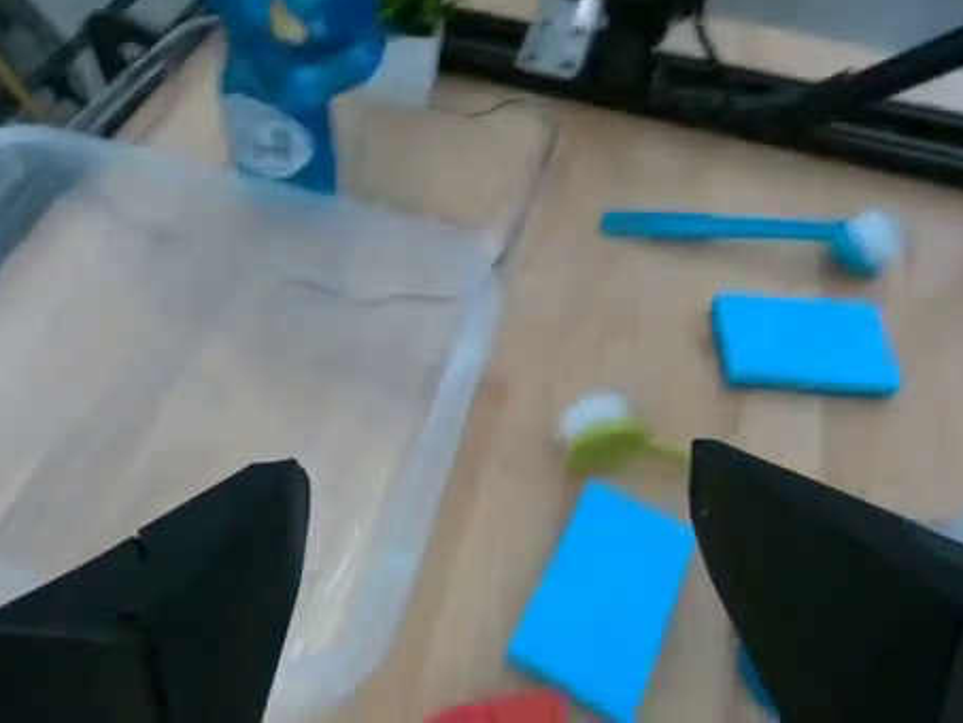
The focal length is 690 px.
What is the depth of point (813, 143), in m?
0.55
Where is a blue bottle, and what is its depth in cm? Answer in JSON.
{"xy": [292, 3], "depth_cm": 34.2}
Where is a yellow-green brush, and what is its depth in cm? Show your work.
Position in the image: (604, 436)
Endpoints: (618, 393), (625, 461)
Span in the image = sqrt((625 - 618)^2 + (461 - 393)^2) = 68 px
Physical span ≈ 3.8 cm
Distance from the camera = focal length * physical span / span in the image = 690 * 3.8 / 68 = 38.6 cm
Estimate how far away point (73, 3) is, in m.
2.23
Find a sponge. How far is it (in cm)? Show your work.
Position in the image: (585, 645)
Endpoints: (546, 571), (667, 630)
Span in the image = sqrt((667 - 546)^2 + (630 - 571)^2) = 135 px
Physical span ≈ 6.2 cm
Distance from the camera = focal length * physical span / span in the image = 690 * 6.2 / 135 = 31.7 cm
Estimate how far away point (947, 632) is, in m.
0.06
